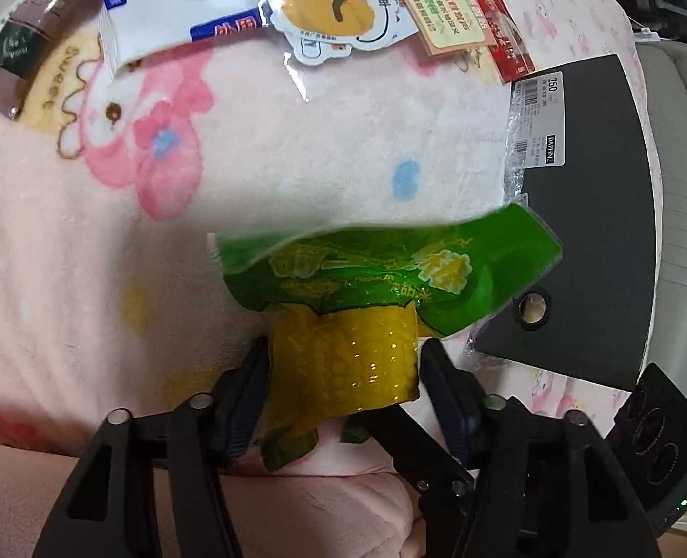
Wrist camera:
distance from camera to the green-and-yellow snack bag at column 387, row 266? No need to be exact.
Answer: About 10 cm.
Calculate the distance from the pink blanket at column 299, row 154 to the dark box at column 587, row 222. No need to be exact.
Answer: About 16 cm.
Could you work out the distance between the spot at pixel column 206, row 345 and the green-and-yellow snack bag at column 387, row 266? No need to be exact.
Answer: About 8 cm.
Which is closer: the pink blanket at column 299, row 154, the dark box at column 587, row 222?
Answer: The pink blanket.
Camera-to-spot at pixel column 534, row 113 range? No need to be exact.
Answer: About 17 cm.
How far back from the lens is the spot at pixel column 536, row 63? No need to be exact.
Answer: About 19 cm.
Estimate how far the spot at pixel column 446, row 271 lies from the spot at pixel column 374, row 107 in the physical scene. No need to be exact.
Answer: About 8 cm.
